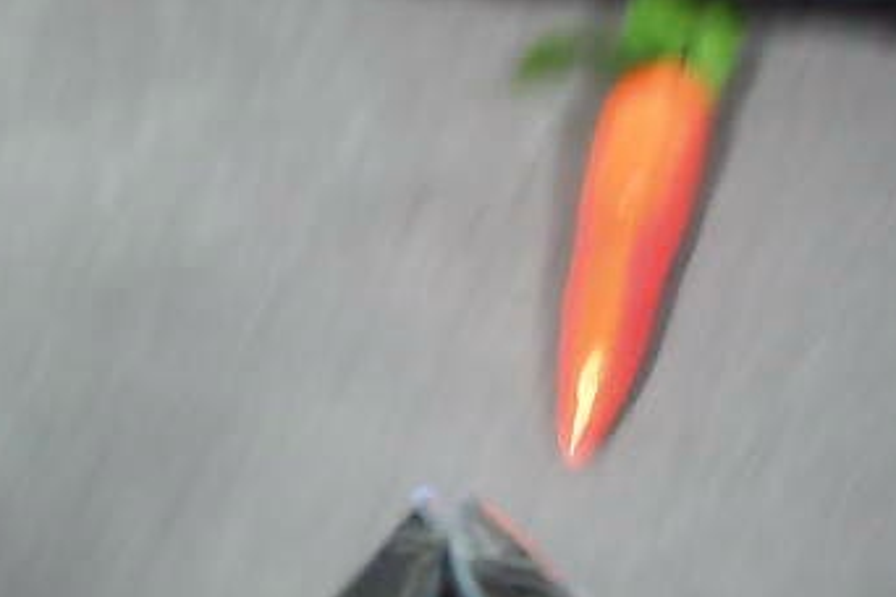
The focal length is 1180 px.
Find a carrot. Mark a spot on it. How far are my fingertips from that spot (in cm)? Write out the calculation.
Where the fingertips would meet: pixel (447, 533), depth: about 13.4 cm
Carrot: pixel (679, 40), depth: about 42.9 cm
Ahead = object depth - fingertip depth = 42.9 - 13.4 = 29.5 cm
Right of the fingertips: about 8.4 cm
Down from the fingertips: about -12.2 cm
Distance = sqrt(ahead^2 + right^2 + down^2) = sqrt(29.5^2 + 8.4^2 + (-12.2)^2) = 33.0 cm
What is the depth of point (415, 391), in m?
0.40
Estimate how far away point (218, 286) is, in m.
0.44
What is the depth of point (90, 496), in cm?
40.4
